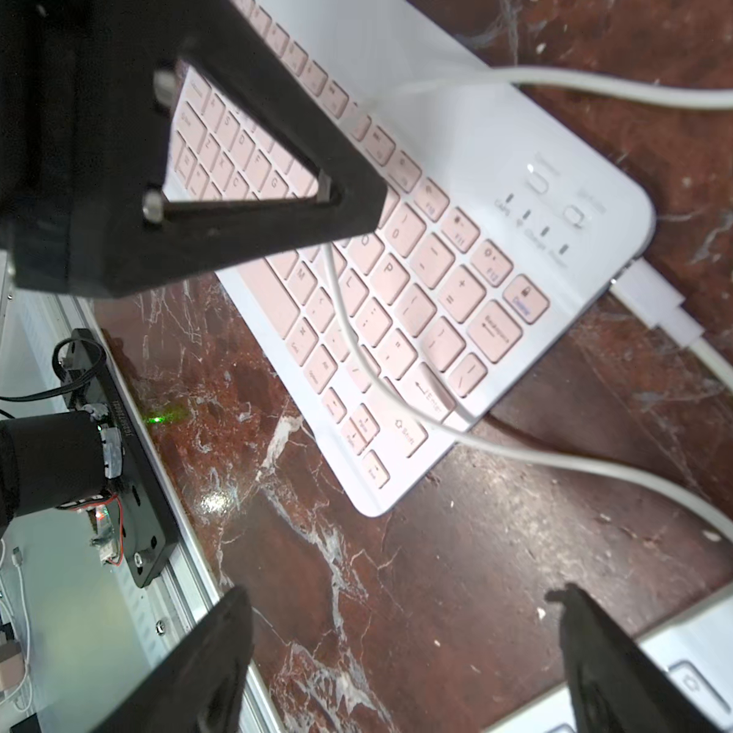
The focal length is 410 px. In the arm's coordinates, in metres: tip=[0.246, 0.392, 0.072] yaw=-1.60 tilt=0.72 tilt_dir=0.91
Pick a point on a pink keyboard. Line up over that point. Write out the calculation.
Pink keyboard: pixel (450, 306)
Where the gripper would land: (507, 514)
Offset right in the picture ≈ -0.020 m
Offset up in the picture ≈ 0.067 m
Picture right, in the arm's axes = (cos(yaw), sin(yaw)) = (cos(-1.60), sin(-1.60)) = (-0.029, -1.000)
Picture up, in the arm's axes = (-sin(yaw), cos(yaw)) = (1.000, -0.029)
Move = offset right * picture right + offset up * picture up = -0.020 * (-0.029, -1.000) + 0.067 * (1.000, -0.029) = (0.068, 0.018) m
New position = tip + move = (0.246, 0.392) + (0.068, 0.018) = (0.314, 0.410) m
Distance to move = sqrt(0.068^2 + 0.018^2) = 0.070 m
Already lined up (within 0.02 m)? 0.070 >= 0.02, so no
